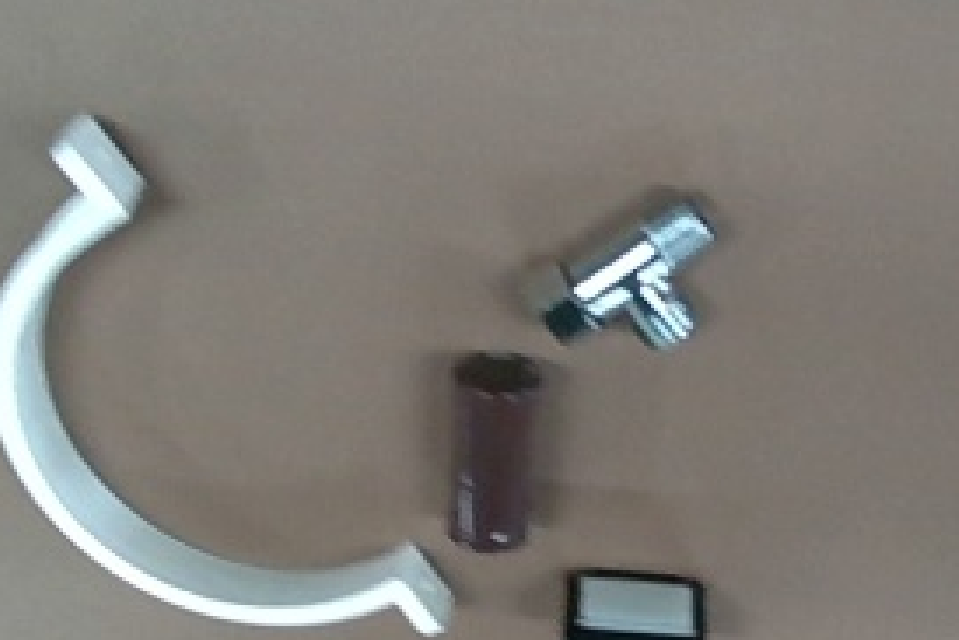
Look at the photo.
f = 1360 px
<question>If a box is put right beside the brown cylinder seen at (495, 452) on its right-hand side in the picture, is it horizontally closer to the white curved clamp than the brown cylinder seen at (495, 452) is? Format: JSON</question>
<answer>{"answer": "no"}</answer>
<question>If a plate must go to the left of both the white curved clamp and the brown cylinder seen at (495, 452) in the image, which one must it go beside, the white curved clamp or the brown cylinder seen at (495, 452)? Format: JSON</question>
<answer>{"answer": "the white curved clamp"}</answer>
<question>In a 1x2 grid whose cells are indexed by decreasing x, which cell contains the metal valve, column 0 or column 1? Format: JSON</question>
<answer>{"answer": "column 0"}</answer>
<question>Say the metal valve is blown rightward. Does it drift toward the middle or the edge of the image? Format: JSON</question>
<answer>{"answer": "the edge"}</answer>
